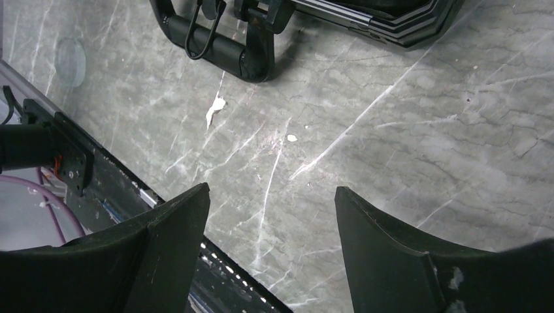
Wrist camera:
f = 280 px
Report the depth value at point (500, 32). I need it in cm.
Approx. 14.9 cm
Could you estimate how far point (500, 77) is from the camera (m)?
Approx. 0.151 m
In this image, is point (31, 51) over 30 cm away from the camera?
Yes
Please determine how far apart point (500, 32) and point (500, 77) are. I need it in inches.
Approx. 0.9 in
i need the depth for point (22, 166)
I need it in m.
Approx. 0.378 m
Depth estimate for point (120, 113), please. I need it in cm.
Approx. 33.6 cm
